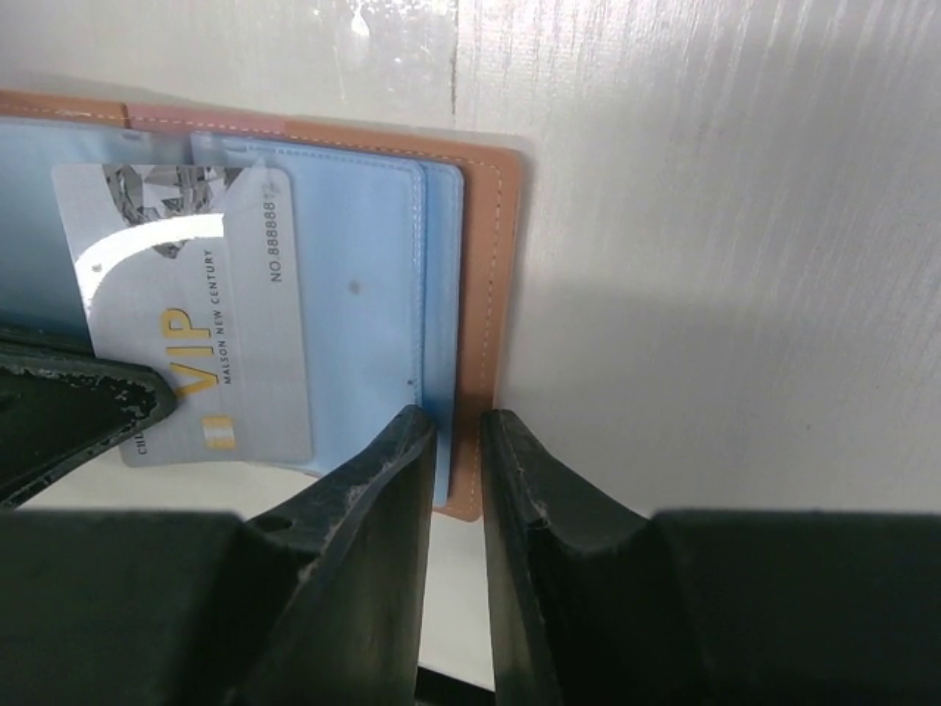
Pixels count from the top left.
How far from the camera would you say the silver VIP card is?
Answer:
about 14.4 centimeters
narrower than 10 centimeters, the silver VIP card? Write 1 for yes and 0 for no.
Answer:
1
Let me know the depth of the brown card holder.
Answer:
about 12.6 centimeters
